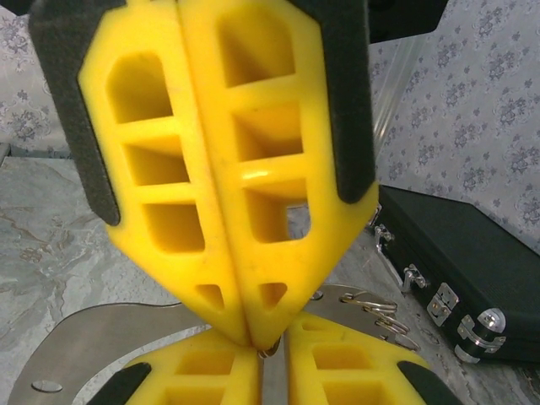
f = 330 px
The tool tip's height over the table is 6.6 inches.
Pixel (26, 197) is 0.0 inches above the table.
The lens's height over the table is 9.4 inches.
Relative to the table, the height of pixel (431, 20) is 10.0 inches.
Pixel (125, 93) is 8.9 inches above the table.
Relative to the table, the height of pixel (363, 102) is 9.2 inches.
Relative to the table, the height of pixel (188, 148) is 8.7 inches.
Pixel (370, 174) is 8.9 inches above the table.
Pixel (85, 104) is 8.8 inches above the table.
